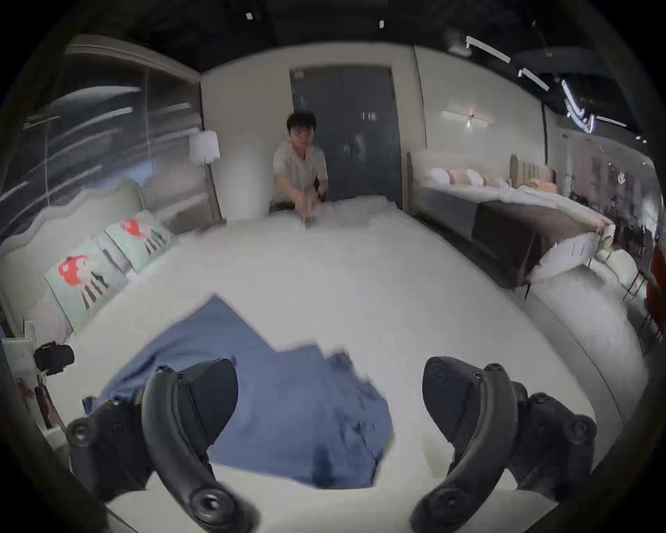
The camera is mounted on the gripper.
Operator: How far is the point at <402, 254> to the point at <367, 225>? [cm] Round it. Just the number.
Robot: 30
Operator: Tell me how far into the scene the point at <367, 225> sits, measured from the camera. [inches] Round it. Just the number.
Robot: 32
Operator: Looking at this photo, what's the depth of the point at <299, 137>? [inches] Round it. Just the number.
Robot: 43
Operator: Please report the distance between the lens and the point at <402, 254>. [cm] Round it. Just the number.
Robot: 57
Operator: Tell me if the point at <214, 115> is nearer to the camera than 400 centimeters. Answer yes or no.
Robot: yes
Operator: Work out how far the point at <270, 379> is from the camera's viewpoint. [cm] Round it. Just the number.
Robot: 25
